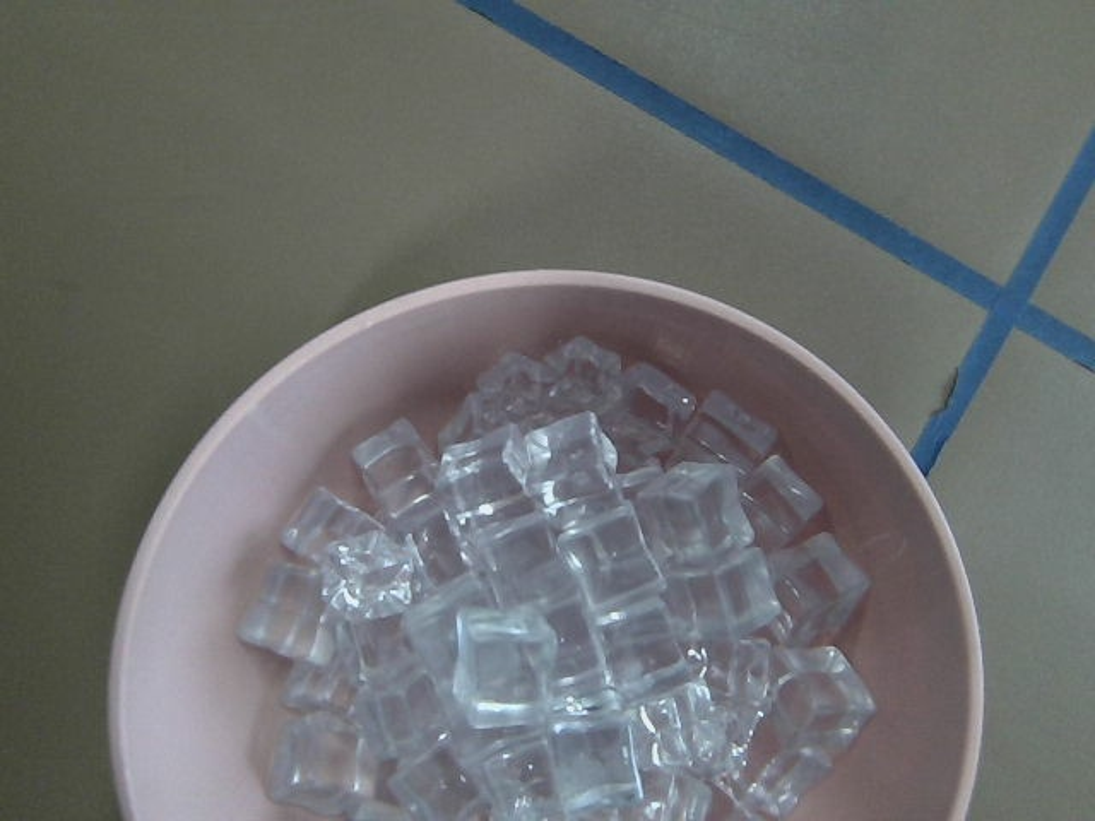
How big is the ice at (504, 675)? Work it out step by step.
Actual span: about 3.2 cm
Opposite edges: (504, 613), (504, 726)
Span in the image = 726 - 613 = 113 px
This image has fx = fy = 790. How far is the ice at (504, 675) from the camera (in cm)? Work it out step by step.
Depth = focal length * actual span / span in the image = 790 * 3.2 / 113 = 22.4 cm
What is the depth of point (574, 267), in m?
0.28
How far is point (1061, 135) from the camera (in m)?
0.28
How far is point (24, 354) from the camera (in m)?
0.27
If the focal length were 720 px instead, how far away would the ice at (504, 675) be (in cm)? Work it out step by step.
Depth = focal length * actual span / span in the image = 720 * 3.2 / 113 = 20.4 cm
